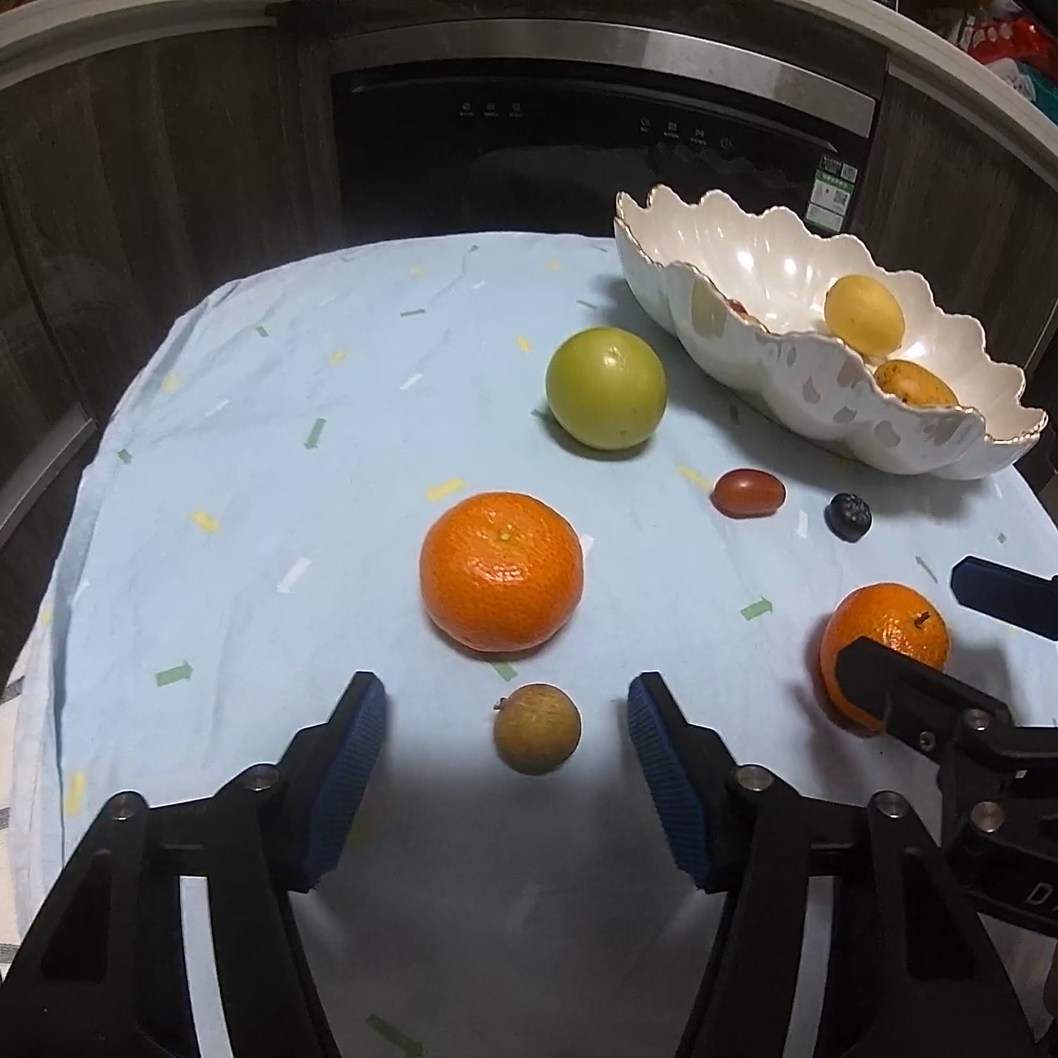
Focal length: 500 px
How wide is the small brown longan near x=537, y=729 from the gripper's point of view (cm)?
2.2 centimeters.
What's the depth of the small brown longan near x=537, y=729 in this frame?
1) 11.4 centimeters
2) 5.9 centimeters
1)
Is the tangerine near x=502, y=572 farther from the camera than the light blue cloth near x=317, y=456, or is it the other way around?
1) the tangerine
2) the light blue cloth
2)
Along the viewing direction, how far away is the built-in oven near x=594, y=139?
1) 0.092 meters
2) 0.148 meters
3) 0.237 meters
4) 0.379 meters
4)
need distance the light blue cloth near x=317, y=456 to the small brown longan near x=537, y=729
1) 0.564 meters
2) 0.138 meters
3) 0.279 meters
2)
